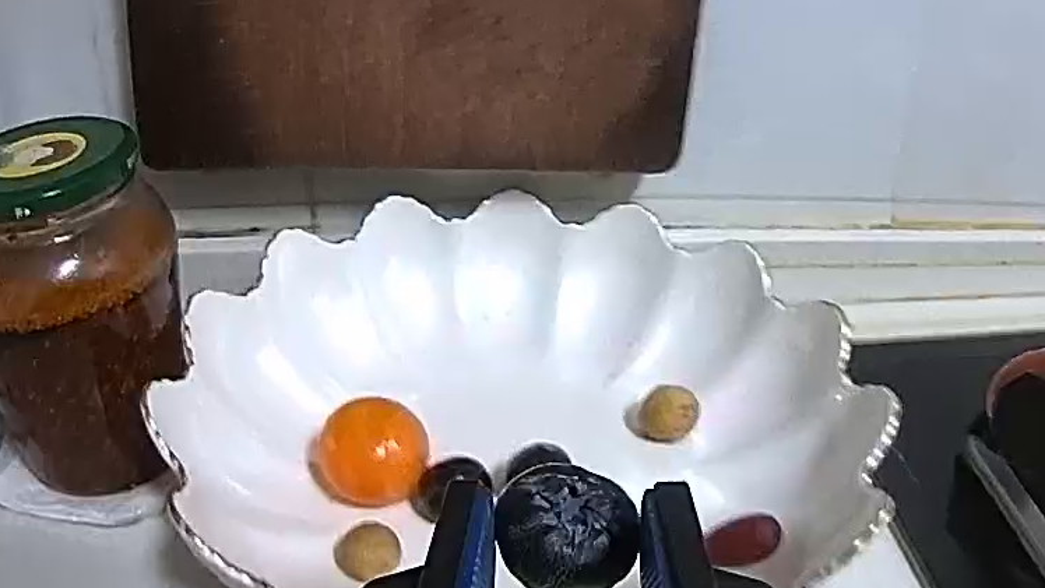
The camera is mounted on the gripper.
Input: Which vertical direction in the frame gets the green lid over to the red date?
Output: Down
Input: To bring the white scalloped ceramic bowl at <520, 288> to the green lid, is the motion to the right or to the left in the image?
Output: Left
Input: I need the red date at the green lid. Do I move it left or right in the picture?
Output: Left
Input: which direction does the green lid need to be dragged to reach the pale brown longan, right or left?
Output: Right
Input: What vertical direction in the picture is the green lid from the pale brown longan, up or down?
Output: Up
